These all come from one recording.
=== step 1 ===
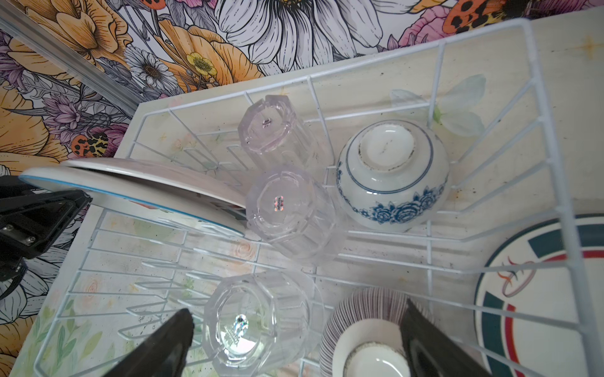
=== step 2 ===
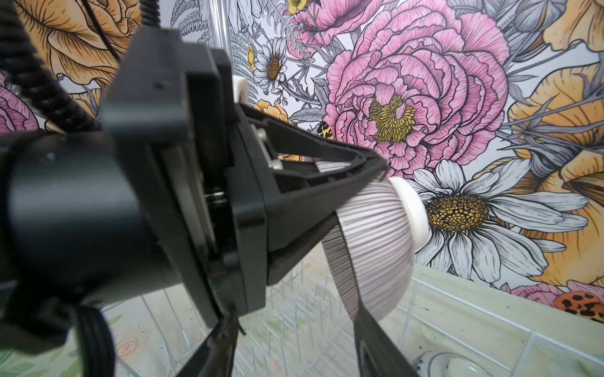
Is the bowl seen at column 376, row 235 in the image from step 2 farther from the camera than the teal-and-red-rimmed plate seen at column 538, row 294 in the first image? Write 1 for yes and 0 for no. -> 0
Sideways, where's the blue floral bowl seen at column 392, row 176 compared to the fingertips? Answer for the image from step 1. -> right 3.3 inches
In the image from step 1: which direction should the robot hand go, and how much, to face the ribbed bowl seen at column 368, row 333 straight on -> right 2.2 inches, down 2.5 inches
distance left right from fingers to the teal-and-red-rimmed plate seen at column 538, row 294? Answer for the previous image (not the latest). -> right 7.9 inches
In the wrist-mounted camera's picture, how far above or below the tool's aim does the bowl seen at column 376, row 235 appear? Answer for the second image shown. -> up 1.1 inches
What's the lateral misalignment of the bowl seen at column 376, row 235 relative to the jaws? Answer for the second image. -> right 1.5 inches
